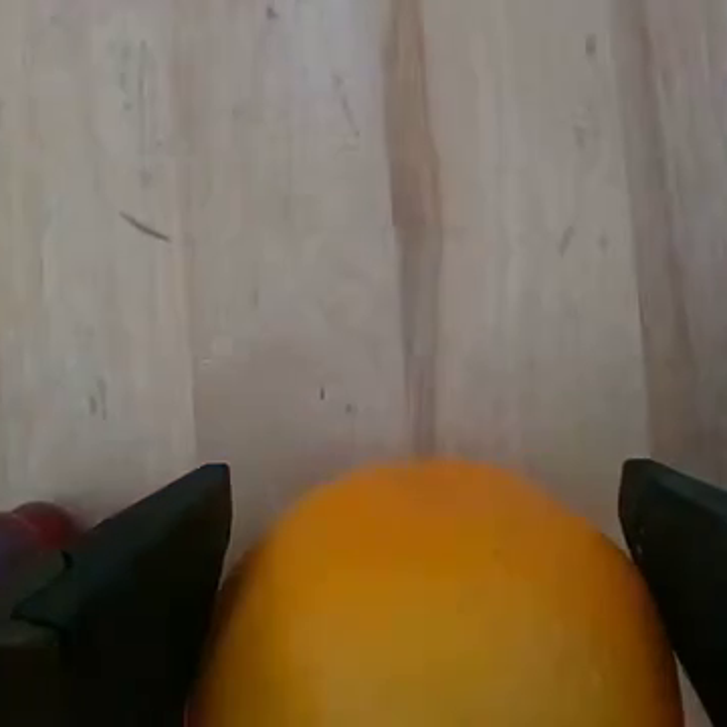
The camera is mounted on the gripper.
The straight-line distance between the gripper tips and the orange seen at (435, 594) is 32mm.
